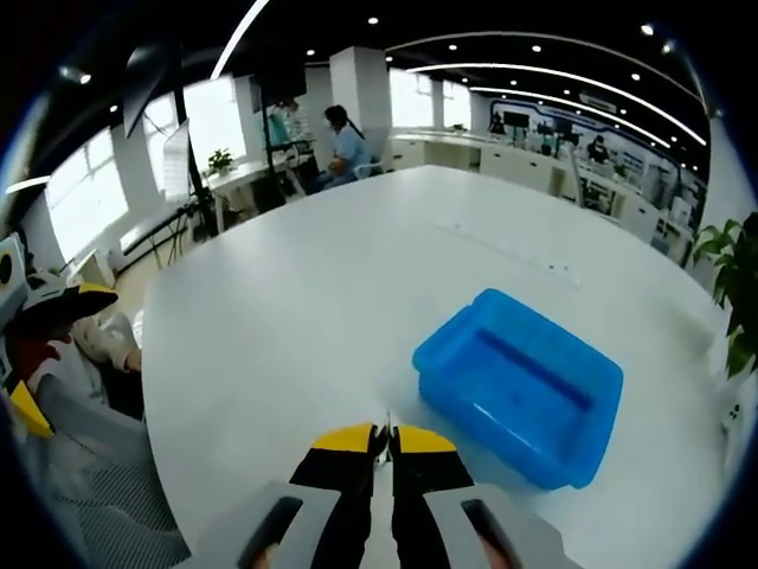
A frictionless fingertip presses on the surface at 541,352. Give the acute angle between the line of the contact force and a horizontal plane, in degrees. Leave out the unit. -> 13
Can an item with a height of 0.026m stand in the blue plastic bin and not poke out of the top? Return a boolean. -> true
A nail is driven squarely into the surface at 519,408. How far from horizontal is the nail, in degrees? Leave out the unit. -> 89
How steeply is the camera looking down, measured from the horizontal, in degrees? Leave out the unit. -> 37
